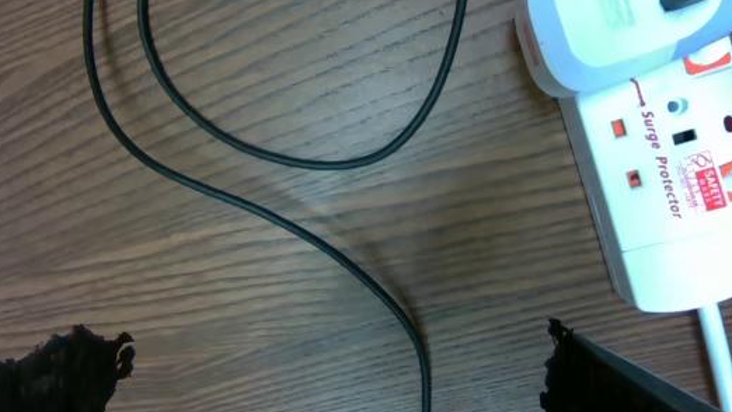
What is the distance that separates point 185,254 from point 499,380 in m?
0.181

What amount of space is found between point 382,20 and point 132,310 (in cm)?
21.4

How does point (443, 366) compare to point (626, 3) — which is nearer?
point (626, 3)

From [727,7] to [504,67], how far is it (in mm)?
83

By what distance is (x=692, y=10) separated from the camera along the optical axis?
155mm

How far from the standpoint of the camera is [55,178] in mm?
253

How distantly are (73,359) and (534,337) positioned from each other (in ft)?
0.694

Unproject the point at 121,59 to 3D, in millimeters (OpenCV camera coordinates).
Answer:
(-136, -81, 240)

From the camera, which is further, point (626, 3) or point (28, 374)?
point (626, 3)

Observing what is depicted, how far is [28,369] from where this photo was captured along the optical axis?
68 millimetres

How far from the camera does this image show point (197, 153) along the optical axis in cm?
24.2

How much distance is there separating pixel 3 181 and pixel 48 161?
3.5 centimetres

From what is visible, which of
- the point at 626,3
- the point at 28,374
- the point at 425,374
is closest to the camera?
the point at 28,374

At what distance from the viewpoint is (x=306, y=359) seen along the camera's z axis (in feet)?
0.822

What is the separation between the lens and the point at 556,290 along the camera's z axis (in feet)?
0.758

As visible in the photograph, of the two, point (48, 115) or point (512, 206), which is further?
point (48, 115)

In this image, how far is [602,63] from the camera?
0.163 metres

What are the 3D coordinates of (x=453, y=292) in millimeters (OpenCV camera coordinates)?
(44, 44, 236)

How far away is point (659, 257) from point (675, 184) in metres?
0.031

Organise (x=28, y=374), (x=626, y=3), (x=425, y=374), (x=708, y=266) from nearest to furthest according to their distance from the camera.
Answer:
(x=28, y=374), (x=626, y=3), (x=708, y=266), (x=425, y=374)

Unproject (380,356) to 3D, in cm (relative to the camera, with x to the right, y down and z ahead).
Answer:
(0.7, 8.0, 24.5)

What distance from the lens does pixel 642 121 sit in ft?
0.631

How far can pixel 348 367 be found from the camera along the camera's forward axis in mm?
248
